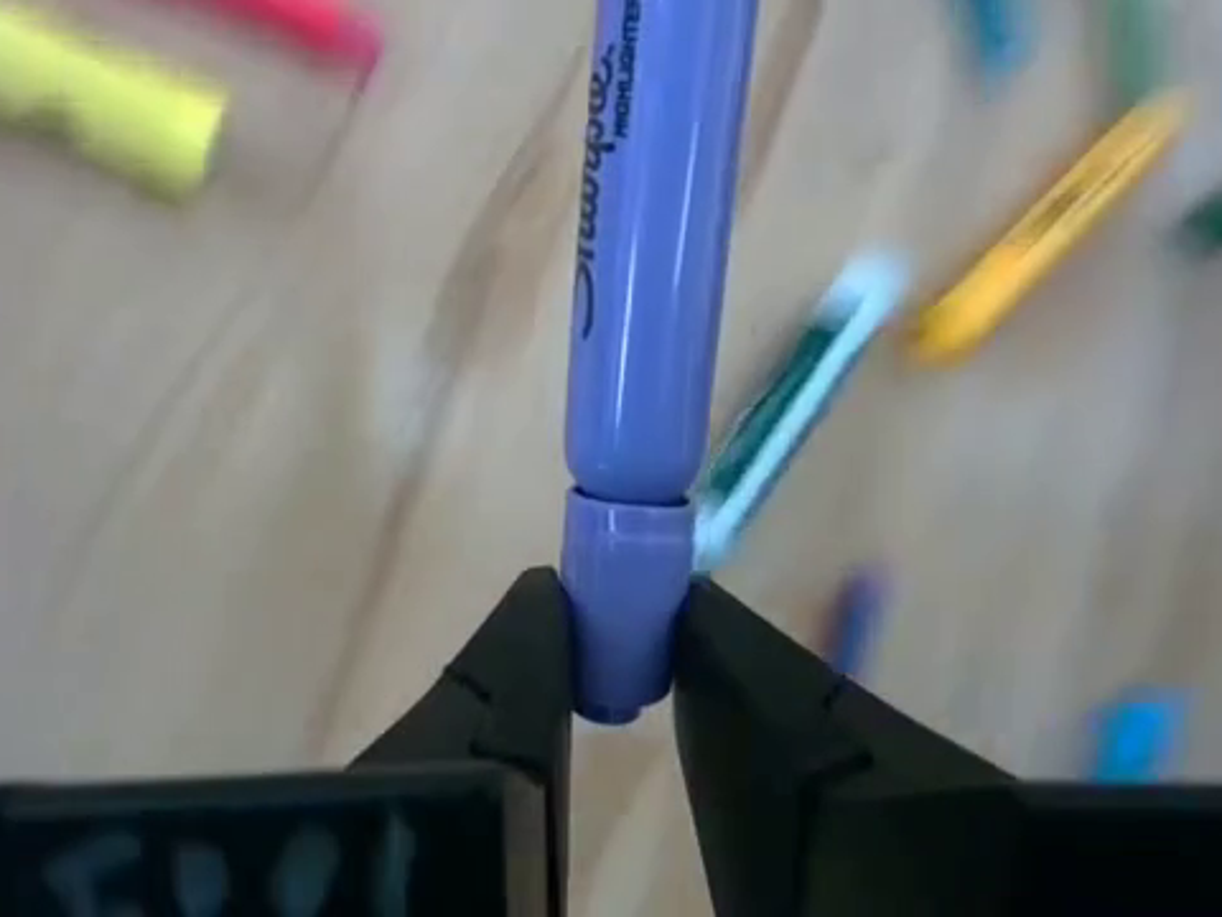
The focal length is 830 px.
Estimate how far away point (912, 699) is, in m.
0.251
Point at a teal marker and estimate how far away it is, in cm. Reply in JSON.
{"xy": [770, 431], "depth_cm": 20.5}
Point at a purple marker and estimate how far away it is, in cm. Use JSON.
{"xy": [675, 42], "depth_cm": 8.1}
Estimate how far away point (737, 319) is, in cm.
21.6
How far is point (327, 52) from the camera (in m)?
0.168
